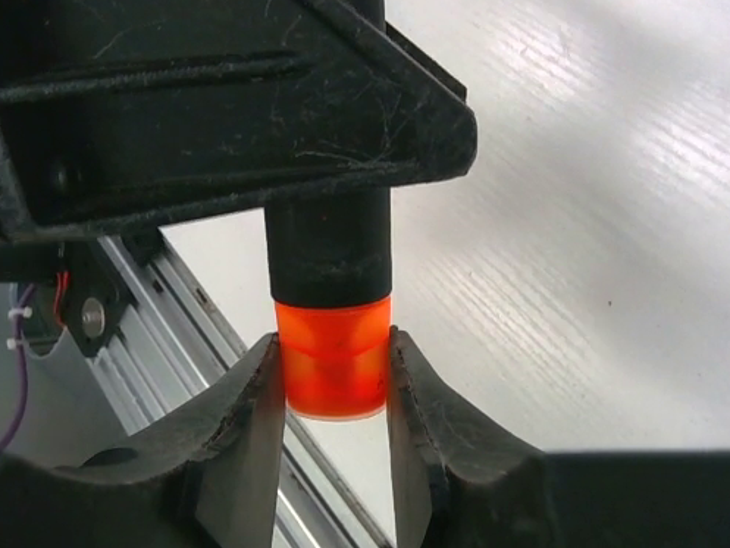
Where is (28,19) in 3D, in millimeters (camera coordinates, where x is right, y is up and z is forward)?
(-51, 39, 86)

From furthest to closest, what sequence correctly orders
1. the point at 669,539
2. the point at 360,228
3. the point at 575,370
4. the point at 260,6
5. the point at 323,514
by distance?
1. the point at 323,514
2. the point at 575,370
3. the point at 360,228
4. the point at 260,6
5. the point at 669,539

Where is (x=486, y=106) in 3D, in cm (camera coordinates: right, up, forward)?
(5.3, 7.3, 25.2)

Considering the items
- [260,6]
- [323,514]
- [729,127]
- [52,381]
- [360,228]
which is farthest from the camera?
[52,381]

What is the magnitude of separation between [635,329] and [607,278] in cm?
2.2

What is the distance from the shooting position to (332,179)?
10.8 cm

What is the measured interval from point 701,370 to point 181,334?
298 mm

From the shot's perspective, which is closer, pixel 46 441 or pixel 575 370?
pixel 575 370

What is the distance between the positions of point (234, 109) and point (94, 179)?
0.027 metres

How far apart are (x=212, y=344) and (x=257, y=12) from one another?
0.966 feet

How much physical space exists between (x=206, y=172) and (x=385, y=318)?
5.5 cm

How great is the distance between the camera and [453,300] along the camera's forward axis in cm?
26.2

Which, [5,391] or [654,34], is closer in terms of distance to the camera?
[654,34]

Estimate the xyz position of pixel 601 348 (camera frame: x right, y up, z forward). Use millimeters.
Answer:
(91, -29, 225)

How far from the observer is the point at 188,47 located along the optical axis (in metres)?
0.093

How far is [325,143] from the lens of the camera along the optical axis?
105 millimetres

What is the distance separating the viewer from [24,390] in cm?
49.4

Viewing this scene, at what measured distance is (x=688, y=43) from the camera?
0.677ft

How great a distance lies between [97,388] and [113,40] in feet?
1.308

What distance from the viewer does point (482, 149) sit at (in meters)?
0.253

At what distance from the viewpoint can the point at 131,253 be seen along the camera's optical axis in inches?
16.04

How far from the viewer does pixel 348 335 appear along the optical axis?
131 millimetres

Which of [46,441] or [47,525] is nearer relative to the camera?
[47,525]
